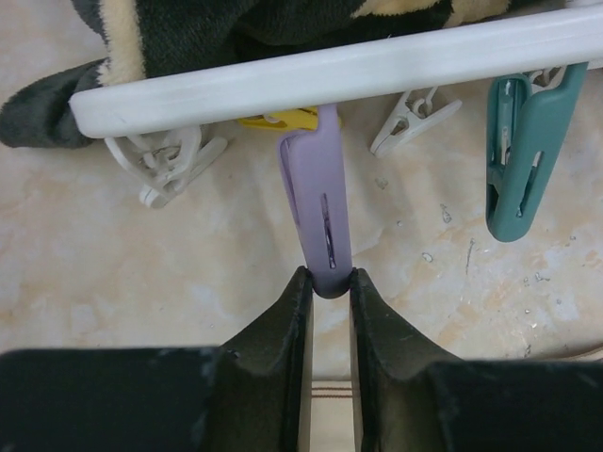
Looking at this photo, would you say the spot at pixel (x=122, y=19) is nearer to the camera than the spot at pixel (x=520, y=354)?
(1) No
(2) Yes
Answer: 2
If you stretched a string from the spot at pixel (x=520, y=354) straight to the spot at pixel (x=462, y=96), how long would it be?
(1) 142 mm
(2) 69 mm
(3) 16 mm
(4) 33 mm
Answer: 1
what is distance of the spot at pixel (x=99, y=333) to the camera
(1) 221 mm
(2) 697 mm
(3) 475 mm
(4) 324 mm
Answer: 1
